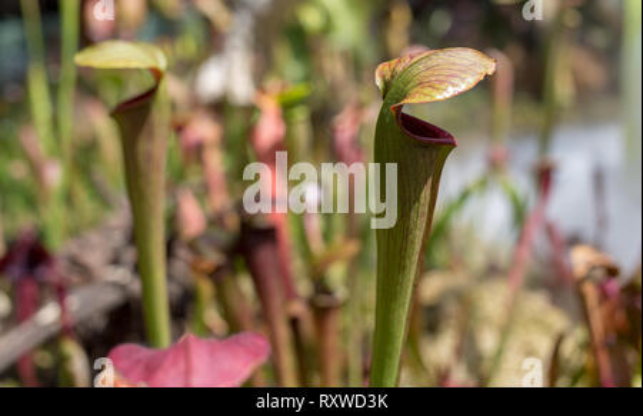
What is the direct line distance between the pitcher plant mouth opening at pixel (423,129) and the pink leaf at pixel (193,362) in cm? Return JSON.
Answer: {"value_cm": 17.8}
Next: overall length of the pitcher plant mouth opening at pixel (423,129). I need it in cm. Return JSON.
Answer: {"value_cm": 3.7}
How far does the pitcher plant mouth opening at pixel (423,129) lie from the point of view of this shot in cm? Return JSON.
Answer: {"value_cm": 48.4}
